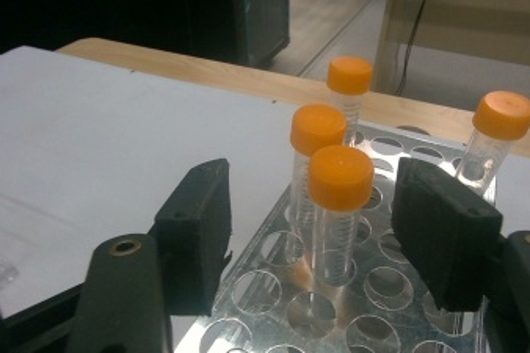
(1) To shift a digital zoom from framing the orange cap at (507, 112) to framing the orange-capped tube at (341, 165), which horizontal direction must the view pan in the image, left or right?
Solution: left
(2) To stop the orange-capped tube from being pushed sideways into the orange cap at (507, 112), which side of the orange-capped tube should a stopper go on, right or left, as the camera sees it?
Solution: right
